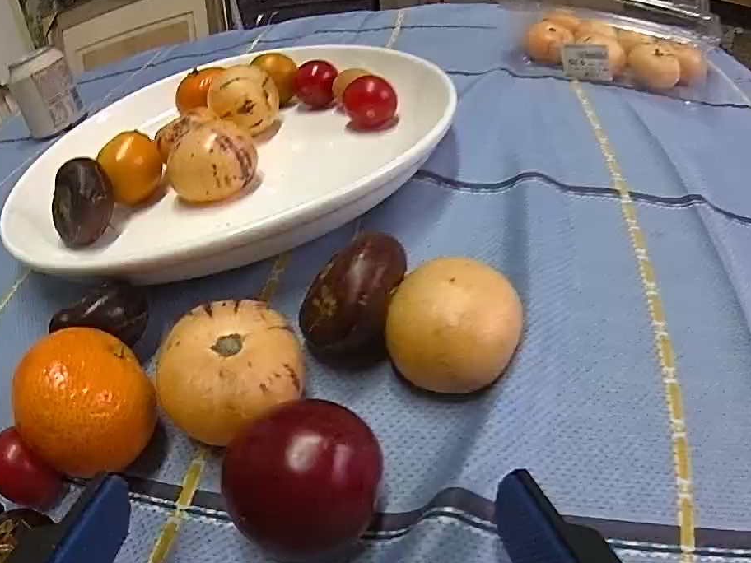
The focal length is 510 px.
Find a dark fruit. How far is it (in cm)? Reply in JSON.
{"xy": [343, 310], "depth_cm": 14.7}
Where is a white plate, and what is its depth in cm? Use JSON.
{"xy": [325, 173], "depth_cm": 24.1}
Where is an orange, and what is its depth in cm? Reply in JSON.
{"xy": [82, 396], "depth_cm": 13.3}
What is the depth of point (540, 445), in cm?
13.3
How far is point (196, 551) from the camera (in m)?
0.134
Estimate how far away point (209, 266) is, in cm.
18.1
